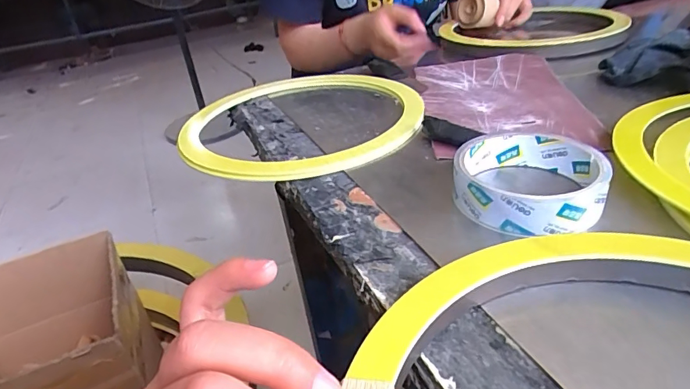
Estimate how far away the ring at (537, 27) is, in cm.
59.0
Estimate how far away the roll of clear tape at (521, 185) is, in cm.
28.1
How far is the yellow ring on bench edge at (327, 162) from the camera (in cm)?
42.9
